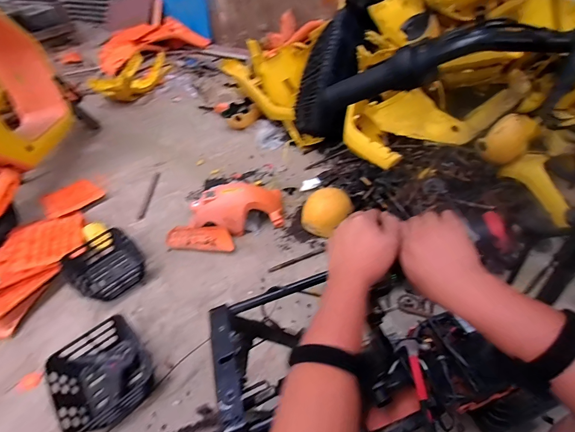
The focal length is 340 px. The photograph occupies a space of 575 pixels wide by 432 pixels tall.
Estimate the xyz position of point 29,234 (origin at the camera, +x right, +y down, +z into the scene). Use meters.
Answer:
(-1.357, 0.101, 1.941)

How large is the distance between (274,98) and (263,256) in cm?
139.5

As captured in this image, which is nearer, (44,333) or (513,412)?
(513,412)

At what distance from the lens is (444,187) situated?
5.009 feet

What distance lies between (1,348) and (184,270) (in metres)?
0.753

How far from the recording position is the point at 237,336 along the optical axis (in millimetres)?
694

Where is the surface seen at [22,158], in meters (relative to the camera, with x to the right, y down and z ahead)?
(-1.546, -0.340, 2.165)

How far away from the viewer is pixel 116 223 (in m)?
2.011

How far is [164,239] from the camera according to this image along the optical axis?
6.141ft

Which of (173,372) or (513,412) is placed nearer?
(513,412)

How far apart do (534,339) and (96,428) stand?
128.9 cm

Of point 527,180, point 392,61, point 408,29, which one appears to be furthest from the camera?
point 408,29

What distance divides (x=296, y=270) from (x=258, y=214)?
0.412 meters

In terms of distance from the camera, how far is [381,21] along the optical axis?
6.724ft

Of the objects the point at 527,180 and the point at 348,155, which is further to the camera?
the point at 348,155

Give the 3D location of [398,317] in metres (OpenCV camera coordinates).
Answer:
(0.420, 0.383, 1.222)

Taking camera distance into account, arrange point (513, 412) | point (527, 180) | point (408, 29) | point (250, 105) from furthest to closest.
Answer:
1. point (250, 105)
2. point (408, 29)
3. point (527, 180)
4. point (513, 412)

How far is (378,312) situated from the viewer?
21.04 inches

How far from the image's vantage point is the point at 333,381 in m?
0.300

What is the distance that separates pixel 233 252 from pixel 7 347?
975 millimetres

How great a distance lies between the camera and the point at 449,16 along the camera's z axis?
1.850 metres

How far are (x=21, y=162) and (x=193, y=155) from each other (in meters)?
0.960

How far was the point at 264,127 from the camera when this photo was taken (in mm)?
2571
